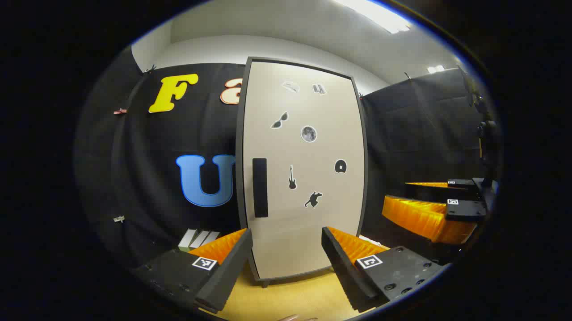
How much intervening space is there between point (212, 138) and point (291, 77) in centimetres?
54.2

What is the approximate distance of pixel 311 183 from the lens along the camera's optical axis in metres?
0.37

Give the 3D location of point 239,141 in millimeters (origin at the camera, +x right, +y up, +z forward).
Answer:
(-106, 57, 328)

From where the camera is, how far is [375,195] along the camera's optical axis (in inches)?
38.22

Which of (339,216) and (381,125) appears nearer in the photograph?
(339,216)

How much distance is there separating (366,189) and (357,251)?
0.40 meters

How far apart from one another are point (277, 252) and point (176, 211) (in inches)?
25.39

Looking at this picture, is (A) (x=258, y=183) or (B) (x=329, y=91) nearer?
(A) (x=258, y=183)

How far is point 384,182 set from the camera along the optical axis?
2.995 ft

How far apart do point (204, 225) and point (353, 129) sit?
2.937 feet

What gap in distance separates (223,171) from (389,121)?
1.26 m

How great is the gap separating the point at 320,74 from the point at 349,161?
34.8 cm

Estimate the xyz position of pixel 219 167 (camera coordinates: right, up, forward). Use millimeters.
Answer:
(-342, -30, 699)

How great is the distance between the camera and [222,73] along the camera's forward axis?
0.69 meters

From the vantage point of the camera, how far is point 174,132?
610 mm

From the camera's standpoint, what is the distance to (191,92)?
636 mm

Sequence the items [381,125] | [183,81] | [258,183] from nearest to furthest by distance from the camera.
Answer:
1. [258,183]
2. [183,81]
3. [381,125]

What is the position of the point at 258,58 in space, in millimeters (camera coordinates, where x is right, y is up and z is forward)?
(-85, 384, 340)

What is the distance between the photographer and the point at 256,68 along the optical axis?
1.111ft

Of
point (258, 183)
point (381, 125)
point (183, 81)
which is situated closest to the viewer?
point (258, 183)

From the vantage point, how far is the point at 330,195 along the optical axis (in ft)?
1.26

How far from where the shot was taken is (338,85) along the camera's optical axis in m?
0.41

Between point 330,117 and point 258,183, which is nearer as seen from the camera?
point 258,183
